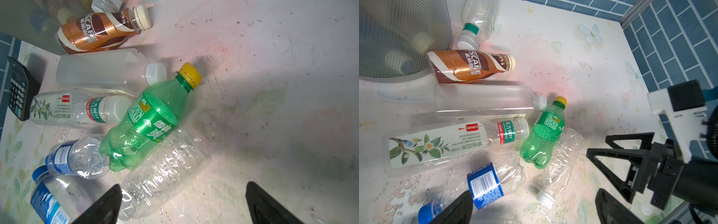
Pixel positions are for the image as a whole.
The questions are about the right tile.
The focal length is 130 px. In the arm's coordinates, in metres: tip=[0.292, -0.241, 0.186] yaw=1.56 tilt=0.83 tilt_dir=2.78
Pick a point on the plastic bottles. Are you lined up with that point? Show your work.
Plastic bottles: pixel (483, 116)
Going straight down, the gripper lands at: (505, 179)
Gap right in the image ≈ -0.044 m
Gap up in the image ≈ 0.100 m
Image right, in the arm's axes = (cos(yaw), sin(yaw)) = (cos(1.56), sin(1.56)) = (0.011, 1.000)
Image up, in the arm's axes = (-sin(yaw), cos(yaw)) = (-1.000, 0.011)
Move = gap right · image right + gap up · image up = -0.044 · (0.011, 1.000) + 0.100 · (-1.000, 0.011) = (-0.100, -0.043) m
New position = tip + move = (0.292, -0.241) + (-0.100, -0.043) = (0.192, -0.284) m
Distance to move = √((-0.100)² + (-0.043)²) = 0.109 m
Lined up (within 0.02 m)? 0.109 ≥ 0.02, so no
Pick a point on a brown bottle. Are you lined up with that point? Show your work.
Brown bottle: pixel (464, 65)
Going straight down, the gripper lands at: (505, 179)
Gap right in the image ≈ -0.085 m
Gap up in the image ≈ 0.179 m
Image right, in the arm's axes = (cos(yaw), sin(yaw)) = (cos(1.56), sin(1.56)) = (0.011, 1.000)
Image up, in the arm's axes = (-sin(yaw), cos(yaw)) = (-1.000, 0.011)
Move = gap right · image right + gap up · image up = -0.085 · (0.011, 1.000) + 0.179 · (-1.000, 0.011) = (-0.180, -0.083) m
New position = tip + move = (0.292, -0.241) + (-0.180, -0.083) = (0.112, -0.324) m
Distance to move = √((-0.180)² + (-0.083)²) = 0.198 m
Lined up (within 0.02 m)? 0.198 ≥ 0.02, so no
